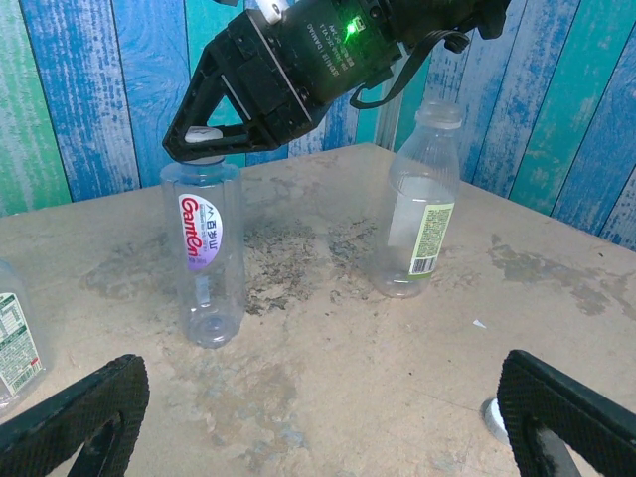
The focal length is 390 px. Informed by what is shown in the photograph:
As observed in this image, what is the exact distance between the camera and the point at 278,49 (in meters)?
0.203

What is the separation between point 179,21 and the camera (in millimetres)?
536

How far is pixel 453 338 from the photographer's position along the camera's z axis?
0.376 metres

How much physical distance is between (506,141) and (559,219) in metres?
0.170

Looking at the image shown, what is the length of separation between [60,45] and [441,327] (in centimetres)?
54.6

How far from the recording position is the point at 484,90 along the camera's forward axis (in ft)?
2.378

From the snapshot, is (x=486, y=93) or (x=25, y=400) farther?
(x=486, y=93)

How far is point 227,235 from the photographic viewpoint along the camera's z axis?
276 millimetres

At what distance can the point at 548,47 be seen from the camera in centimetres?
62.7

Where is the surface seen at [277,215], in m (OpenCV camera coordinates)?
(-0.060, -0.034, 0.553)

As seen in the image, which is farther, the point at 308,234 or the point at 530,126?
the point at 530,126

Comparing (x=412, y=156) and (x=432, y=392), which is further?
(x=412, y=156)

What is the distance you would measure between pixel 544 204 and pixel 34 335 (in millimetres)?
756

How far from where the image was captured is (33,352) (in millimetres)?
276

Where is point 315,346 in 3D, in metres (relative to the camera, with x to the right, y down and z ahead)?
(-0.004, 0.097, 0.352)

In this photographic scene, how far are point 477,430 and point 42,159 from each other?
57.9 cm

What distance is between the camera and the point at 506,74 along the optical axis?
0.687 meters

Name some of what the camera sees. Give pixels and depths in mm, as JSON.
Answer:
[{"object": "green-yellow label", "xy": [429, 238], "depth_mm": 378}]
